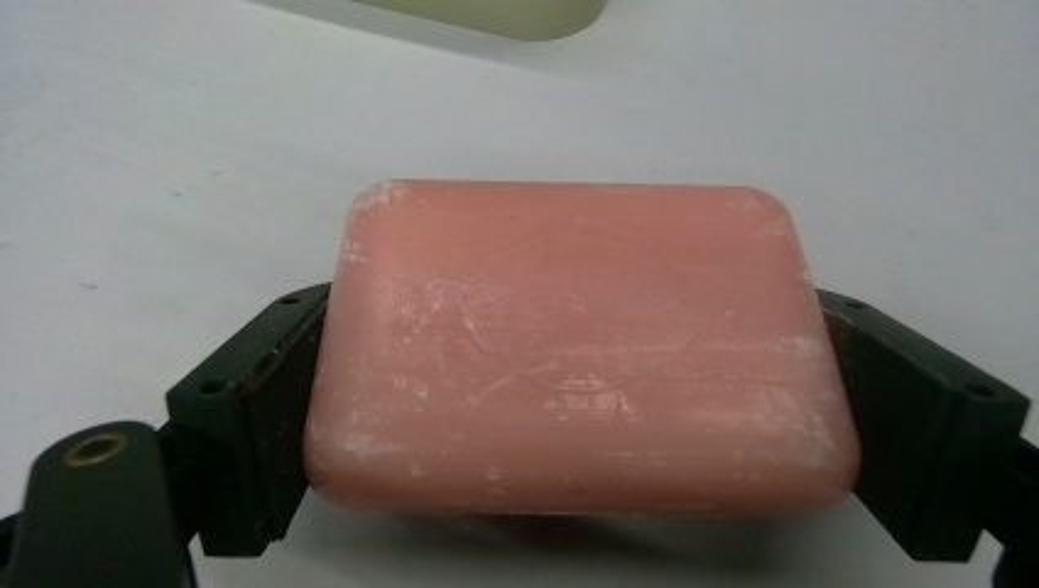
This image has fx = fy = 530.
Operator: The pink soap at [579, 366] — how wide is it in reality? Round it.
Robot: Approximately 5 cm
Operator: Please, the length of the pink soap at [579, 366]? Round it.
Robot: Approximately 7 cm
